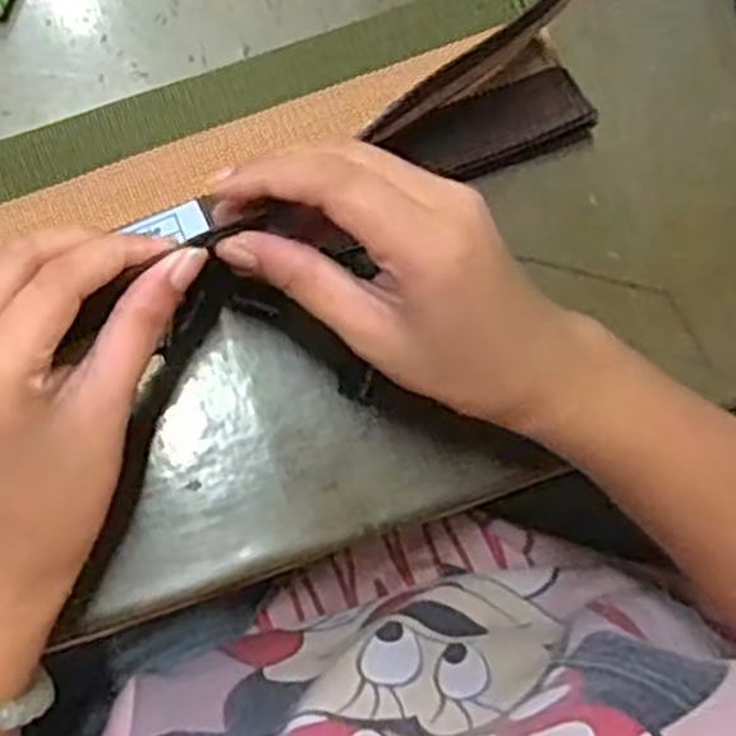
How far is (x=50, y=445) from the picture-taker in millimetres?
276

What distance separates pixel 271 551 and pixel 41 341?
5.97 inches

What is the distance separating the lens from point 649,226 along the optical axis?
418 millimetres

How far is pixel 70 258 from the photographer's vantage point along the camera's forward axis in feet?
0.89

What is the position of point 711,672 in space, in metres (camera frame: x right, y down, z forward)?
(0.093, 0.082, 0.289)

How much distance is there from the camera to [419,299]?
0.28m

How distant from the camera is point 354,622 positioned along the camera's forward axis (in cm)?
46.8

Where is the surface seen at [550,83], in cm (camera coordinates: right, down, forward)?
(7.8, -12.5, 39.9)

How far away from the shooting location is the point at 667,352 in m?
0.42

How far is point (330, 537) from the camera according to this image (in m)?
0.38

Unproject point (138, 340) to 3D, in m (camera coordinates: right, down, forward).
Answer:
(-0.074, -0.010, 0.290)

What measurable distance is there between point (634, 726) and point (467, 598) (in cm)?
19.0

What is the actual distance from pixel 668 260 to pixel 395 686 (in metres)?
0.21

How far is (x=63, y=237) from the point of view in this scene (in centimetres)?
27.5

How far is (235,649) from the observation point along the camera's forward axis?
0.46 meters
